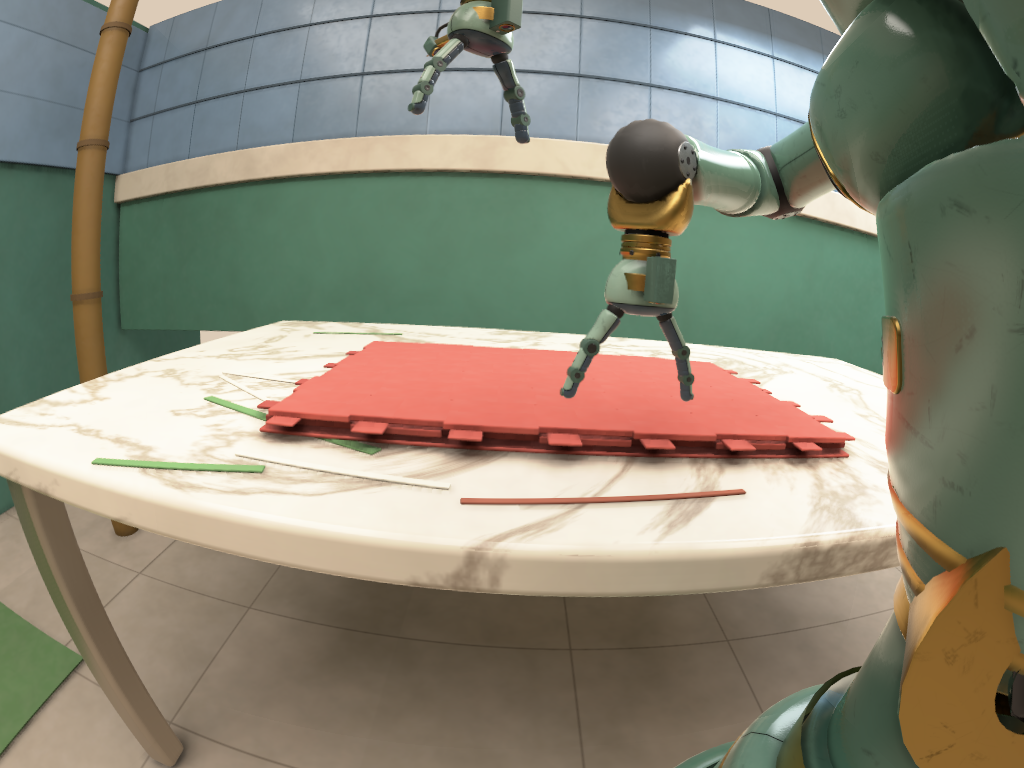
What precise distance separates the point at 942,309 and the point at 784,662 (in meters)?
1.33

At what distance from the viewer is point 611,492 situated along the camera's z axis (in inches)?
15.31

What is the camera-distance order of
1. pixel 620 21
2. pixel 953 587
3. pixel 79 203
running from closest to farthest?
pixel 953 587
pixel 79 203
pixel 620 21

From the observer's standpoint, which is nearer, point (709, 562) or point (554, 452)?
point (709, 562)

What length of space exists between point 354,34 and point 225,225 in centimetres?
102.5

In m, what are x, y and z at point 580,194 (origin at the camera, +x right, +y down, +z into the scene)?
(0.269, -0.743, 1.707)

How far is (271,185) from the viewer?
169.9 cm

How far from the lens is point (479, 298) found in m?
1.82

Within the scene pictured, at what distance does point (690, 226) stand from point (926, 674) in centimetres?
190.8

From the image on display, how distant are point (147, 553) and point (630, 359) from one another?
1.63 meters

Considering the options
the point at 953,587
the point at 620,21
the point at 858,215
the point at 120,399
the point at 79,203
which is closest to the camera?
the point at 953,587

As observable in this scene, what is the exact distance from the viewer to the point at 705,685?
917mm

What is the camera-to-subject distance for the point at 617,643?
3.568ft

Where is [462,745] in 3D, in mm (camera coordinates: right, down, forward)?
(-103, 753, 761)

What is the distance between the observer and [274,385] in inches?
25.27

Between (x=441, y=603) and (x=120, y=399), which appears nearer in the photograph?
(x=120, y=399)

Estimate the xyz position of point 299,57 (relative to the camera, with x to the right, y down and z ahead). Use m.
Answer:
(-0.941, -1.446, 1.554)

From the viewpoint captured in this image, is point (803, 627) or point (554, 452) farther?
point (803, 627)

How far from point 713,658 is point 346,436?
1.12 metres

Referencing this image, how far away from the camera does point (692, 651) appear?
104.0 centimetres

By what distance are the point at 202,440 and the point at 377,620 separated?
0.91m

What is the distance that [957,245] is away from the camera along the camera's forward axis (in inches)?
2.63

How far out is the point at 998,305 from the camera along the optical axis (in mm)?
58
